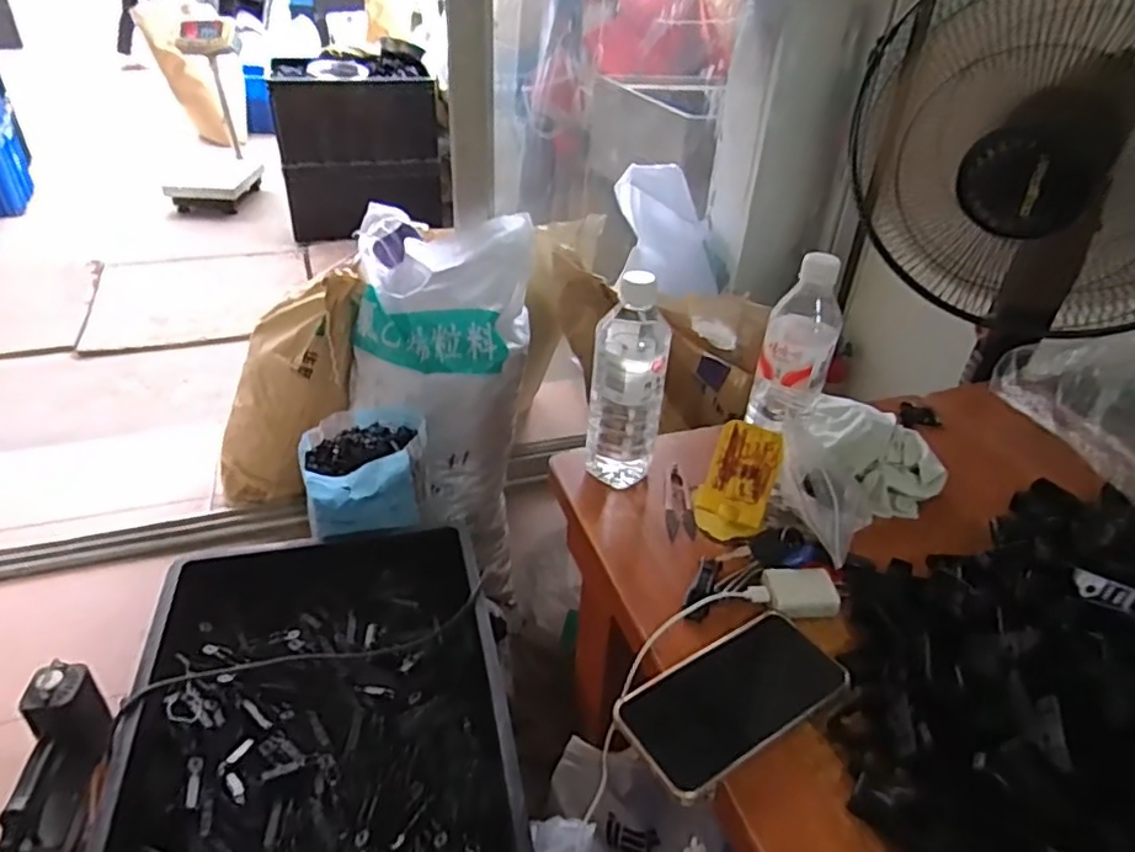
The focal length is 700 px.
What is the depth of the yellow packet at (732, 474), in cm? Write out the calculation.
Edges: (753, 424), (718, 541)
True size ≈ 11.4 cm
Apparent size = √((753 − 718)² + (541 − 424)²) = 122 px
Distance from the camera = focal length × true size / apparent size = 700 × 11.4 / 122 = 65.4 cm
